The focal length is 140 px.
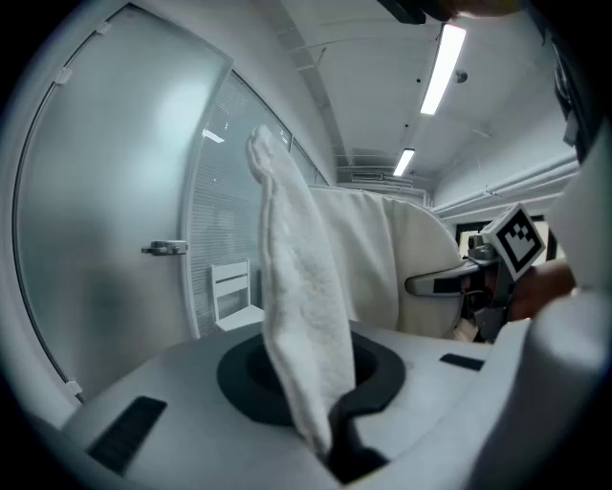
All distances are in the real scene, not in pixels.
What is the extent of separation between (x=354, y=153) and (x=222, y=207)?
391.8cm

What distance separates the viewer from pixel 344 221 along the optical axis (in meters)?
0.166

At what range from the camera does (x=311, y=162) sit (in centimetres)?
236.5

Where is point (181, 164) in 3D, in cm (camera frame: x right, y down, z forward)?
(-71.6, -46.1, 60.1)

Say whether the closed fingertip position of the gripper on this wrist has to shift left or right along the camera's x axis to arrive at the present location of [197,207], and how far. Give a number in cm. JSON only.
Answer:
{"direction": "left", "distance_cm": 71.9}

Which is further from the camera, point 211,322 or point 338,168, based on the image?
point 338,168

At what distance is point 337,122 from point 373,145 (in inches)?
46.59

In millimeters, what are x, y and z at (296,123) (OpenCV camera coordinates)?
(-142, -1711, 1684)

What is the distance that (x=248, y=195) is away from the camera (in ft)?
3.915

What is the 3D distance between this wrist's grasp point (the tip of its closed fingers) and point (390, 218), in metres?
0.166

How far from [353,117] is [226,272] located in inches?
131.71

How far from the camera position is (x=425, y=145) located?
2275mm

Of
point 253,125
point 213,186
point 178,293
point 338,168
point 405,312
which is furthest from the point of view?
point 338,168

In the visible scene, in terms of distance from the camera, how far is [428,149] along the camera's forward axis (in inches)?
92.23

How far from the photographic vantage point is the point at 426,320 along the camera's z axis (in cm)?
15.4

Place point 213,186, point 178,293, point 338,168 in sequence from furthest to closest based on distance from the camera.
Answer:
point 338,168, point 213,186, point 178,293

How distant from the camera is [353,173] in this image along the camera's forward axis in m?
4.132

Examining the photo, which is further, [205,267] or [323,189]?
[205,267]

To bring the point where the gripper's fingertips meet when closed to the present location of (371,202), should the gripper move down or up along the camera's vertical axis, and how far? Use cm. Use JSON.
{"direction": "up", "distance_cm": 11.2}

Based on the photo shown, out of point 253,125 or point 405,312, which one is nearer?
point 405,312

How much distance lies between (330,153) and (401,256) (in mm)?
3959

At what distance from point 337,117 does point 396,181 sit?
274.3 cm

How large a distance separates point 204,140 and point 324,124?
9.505 ft

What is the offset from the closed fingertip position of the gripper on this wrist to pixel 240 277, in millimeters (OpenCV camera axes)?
(-580, 225, 1052)

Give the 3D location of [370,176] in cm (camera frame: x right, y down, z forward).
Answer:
(196.2, -211.3, 400.3)

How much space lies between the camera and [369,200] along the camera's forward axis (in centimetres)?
18.7

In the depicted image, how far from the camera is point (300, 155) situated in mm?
1959
